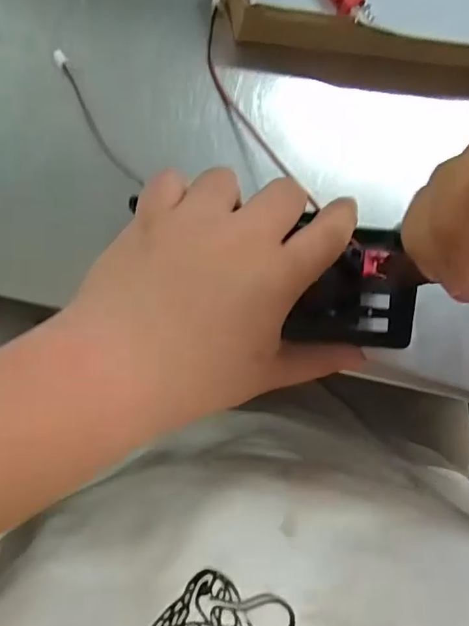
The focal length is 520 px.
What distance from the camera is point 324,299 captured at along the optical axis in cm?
25.5

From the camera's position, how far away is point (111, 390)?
202 mm

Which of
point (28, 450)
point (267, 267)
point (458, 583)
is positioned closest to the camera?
point (28, 450)

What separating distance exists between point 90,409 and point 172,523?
0.290 feet

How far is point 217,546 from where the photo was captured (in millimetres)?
244

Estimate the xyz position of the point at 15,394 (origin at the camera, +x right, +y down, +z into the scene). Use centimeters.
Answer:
(-8.0, 3.0, 19.4)

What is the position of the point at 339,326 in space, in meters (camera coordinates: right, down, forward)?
(0.052, 0.007, 0.259)

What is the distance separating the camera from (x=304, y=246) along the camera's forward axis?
0.228m

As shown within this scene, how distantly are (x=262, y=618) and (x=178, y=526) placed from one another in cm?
5.7

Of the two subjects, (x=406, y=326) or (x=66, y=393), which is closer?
(x=66, y=393)

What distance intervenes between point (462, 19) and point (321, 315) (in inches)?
8.10

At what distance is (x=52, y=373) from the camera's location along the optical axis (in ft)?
0.652

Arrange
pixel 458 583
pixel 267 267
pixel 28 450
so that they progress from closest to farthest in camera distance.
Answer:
pixel 28 450 → pixel 267 267 → pixel 458 583

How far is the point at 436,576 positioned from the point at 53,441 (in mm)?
186

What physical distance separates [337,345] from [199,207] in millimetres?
97

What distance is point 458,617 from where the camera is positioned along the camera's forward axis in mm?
221

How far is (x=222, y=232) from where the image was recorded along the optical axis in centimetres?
21.5

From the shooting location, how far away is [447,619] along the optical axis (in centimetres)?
21.9

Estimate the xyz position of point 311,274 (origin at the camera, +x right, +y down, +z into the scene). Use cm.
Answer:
(3.4, -1.7, 23.3)

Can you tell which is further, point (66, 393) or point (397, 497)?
point (397, 497)

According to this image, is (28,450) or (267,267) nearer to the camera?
(28,450)

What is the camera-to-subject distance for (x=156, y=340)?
205 mm

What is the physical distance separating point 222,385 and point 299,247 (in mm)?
68
